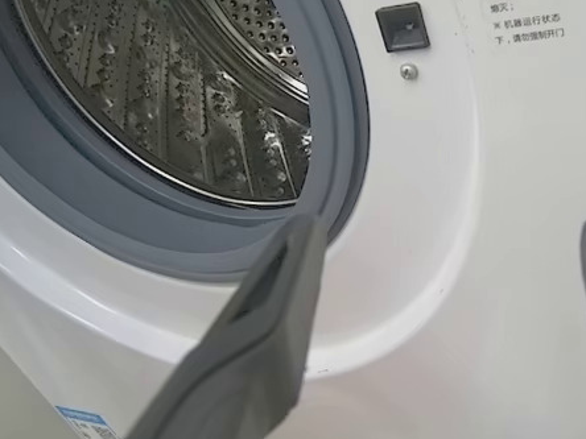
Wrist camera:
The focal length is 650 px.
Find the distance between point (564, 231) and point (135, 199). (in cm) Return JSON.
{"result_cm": 33}
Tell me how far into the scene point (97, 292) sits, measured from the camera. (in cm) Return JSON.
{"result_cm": 54}
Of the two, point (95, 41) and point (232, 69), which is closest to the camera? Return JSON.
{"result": "point (95, 41)"}
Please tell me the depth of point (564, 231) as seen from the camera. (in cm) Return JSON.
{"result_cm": 28}
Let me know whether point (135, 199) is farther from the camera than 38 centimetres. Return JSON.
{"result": true}
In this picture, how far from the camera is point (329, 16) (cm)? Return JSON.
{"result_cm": 29}
